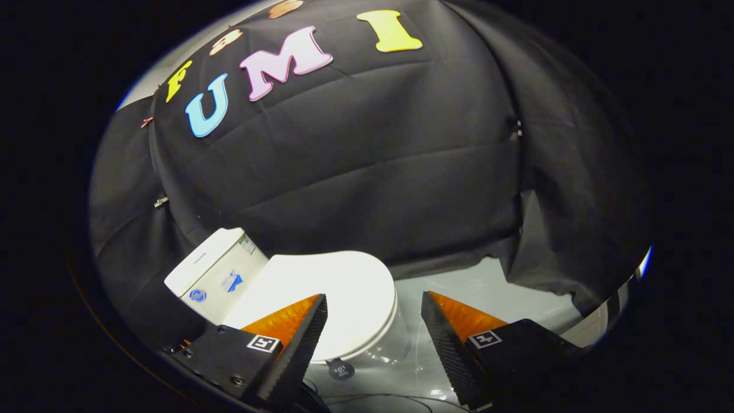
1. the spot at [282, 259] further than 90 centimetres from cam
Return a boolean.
false
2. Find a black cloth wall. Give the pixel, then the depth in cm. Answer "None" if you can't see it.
[375, 159], 63.4 centimetres
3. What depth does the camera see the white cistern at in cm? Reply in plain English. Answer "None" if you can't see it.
I'd estimate 40.8 centimetres.
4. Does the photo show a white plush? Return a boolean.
false
